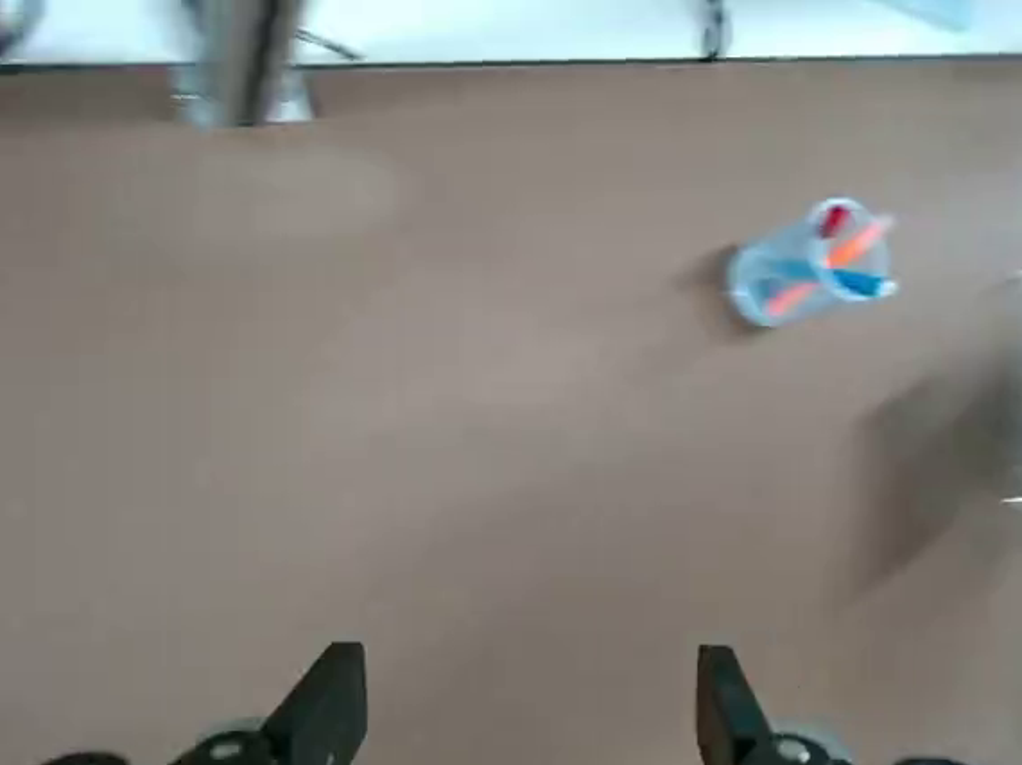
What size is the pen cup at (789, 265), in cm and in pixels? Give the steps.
Physical size ≈ 14.5 cm
Opposite edges: (724, 283), (887, 239)
Size in pixels = sqrt((887 - 724)^2 + (283 - 239)^2) = 169 px
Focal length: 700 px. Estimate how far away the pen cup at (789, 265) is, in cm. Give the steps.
Depth = focal length * physical size / size in pixels = 700 * 14.5 / 169 = 60.1 cm
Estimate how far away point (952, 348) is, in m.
0.820
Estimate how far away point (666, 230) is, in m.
0.614
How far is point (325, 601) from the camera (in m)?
0.438
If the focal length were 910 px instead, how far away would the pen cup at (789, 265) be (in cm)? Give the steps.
Depth = focal length * physical size / size in pixels = 910 * 14.5 / 169 = 78.1 cm
